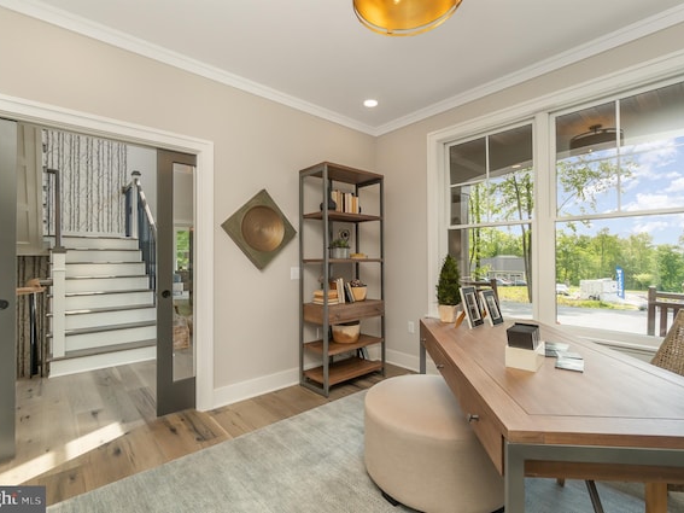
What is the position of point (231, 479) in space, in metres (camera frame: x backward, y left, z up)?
(-1.81, 0.60, -1.22)

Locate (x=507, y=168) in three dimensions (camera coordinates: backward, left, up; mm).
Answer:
(-2974, -1509, 802)

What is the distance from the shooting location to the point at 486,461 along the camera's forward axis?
1415 mm

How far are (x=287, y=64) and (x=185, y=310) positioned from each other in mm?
2127

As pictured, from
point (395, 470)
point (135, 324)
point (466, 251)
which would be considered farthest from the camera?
point (135, 324)

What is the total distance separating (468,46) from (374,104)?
1075 mm

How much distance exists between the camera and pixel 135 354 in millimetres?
3882

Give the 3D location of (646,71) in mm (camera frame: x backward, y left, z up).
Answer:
(-2143, -2015, 1222)

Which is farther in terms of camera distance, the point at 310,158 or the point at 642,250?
the point at 310,158

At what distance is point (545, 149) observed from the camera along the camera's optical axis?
8.70ft

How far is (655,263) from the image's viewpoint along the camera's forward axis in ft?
7.20

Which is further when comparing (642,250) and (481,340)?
(642,250)

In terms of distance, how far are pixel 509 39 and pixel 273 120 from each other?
200 cm

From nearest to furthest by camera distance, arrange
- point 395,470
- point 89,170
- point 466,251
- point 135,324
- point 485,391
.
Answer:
point 485,391 < point 395,470 < point 466,251 < point 135,324 < point 89,170

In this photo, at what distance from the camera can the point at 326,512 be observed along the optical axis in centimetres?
156

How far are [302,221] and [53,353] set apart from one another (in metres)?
2.89

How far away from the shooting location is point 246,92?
292cm

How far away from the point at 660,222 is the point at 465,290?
144 cm

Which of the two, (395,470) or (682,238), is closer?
(395,470)

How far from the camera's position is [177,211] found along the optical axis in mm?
2620

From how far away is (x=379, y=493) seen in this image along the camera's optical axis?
66.1 inches

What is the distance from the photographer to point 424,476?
1.45 m

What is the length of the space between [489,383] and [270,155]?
8.67 ft
